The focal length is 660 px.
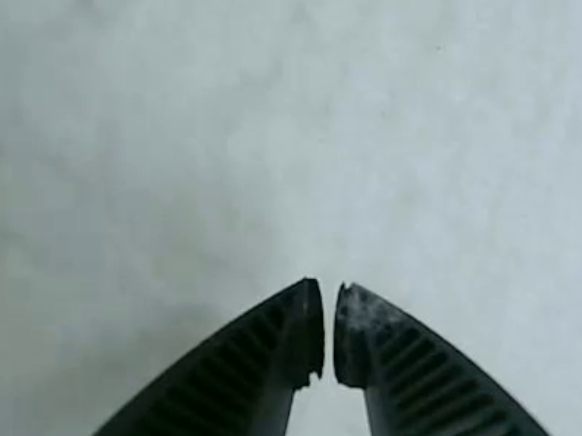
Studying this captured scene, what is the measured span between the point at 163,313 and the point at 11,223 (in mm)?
39

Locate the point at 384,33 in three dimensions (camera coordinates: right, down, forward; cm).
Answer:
(2.6, -5.1, 18.2)

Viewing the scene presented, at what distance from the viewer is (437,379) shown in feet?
0.333

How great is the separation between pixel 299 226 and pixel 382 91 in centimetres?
4.4

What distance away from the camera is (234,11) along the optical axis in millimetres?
171

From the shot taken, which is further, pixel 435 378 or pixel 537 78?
pixel 537 78

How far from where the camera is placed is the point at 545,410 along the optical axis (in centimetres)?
19.7

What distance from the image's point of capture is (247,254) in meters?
0.171

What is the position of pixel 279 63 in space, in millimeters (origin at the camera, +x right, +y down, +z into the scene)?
(-3, -40, 174)

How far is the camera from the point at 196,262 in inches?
6.59

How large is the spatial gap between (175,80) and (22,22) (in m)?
0.034

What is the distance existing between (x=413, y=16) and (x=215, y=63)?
58 mm

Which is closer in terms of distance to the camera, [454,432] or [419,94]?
[454,432]

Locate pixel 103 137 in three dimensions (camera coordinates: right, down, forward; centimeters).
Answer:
(-4.3, -1.9, 16.2)

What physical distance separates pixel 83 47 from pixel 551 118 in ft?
0.436

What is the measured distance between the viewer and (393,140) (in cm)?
18.2

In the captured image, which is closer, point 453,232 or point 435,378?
point 435,378

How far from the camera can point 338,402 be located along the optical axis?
0.178m

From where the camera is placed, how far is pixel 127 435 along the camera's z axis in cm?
9.4

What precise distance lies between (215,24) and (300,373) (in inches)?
3.63

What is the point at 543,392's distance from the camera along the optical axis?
197mm
